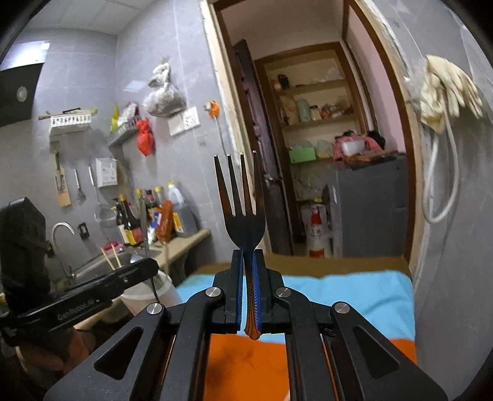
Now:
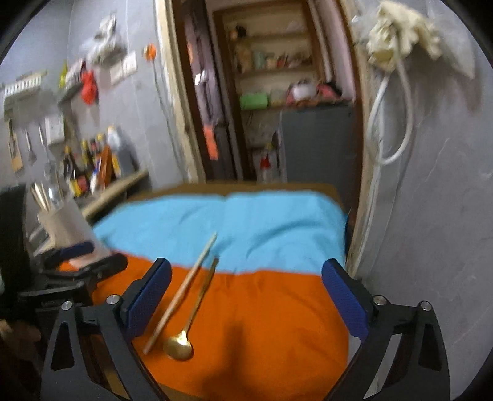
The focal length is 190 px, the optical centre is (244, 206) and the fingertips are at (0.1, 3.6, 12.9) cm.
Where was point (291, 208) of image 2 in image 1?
[379, 287]
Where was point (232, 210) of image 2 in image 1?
[331, 290]
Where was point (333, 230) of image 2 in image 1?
[409, 302]
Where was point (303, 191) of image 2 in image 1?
[385, 271]
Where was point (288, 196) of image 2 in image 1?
[374, 276]
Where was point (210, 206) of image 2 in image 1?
[308, 286]
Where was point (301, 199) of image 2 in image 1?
[385, 278]
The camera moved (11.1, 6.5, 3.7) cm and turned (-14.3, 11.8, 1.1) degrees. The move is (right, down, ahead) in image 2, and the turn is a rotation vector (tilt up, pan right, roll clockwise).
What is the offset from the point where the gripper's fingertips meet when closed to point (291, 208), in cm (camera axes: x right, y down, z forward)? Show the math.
In image 1: (379, 287)
Lens distortion: too large to triangulate
Depth by eye ≈ 28.5 cm
Right of the camera ≈ 7.3 cm
Down from the camera ≈ 0.5 cm
Offset = (right, down, depth) − fingertips = (7.3, 0.5, 28.5) − (0.1, 3.6, 12.9) = (7.2, -3.1, 15.6) cm
Between the fingers? no
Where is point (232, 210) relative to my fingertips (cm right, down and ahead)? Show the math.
In image 1: (331, 290)
Lens distortion: too large to triangulate
Depth by eye ≈ 31.4 cm
Right of the camera = (x − centre x) × depth / focal length = (232 − 244) × 31.4 / 190 = -2.0 cm
Down from the camera = (y − centre y) × depth / focal length = (210 − 206) × 31.4 / 190 = 0.7 cm
Offset = (right, down, depth) − fingertips = (-2.0, 0.7, 31.4) − (0.1, 3.6, 12.9) = (-2.1, -2.9, 18.5) cm
Between the fingers? no
